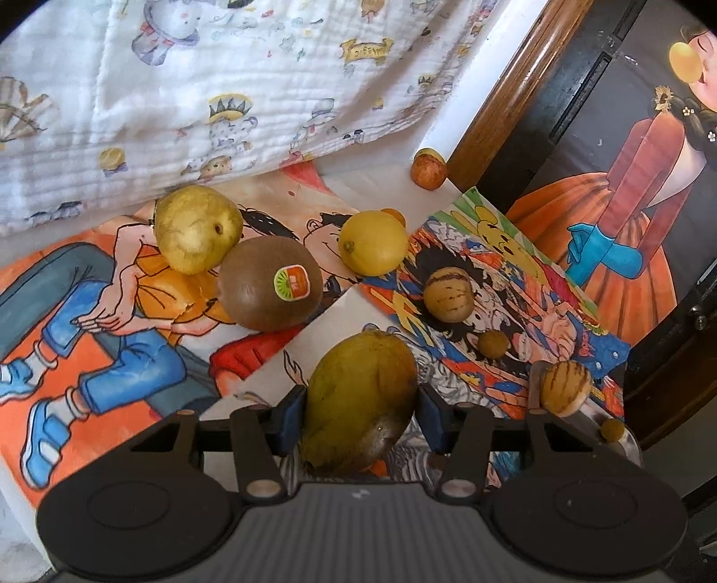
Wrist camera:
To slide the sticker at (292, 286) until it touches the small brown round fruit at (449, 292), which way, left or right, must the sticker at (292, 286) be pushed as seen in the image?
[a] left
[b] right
[b] right
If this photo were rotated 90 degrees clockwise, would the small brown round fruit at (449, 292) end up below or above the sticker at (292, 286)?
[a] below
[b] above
[a] below
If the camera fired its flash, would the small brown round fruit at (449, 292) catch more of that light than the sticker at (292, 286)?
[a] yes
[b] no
[b] no
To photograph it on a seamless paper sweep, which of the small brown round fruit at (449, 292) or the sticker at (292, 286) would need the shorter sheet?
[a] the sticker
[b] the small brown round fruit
[a] the sticker
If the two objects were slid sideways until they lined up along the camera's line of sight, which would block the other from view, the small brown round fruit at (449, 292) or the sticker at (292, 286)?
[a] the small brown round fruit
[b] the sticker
[b] the sticker
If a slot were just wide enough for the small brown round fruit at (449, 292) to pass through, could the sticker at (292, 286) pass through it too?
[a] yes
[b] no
[a] yes
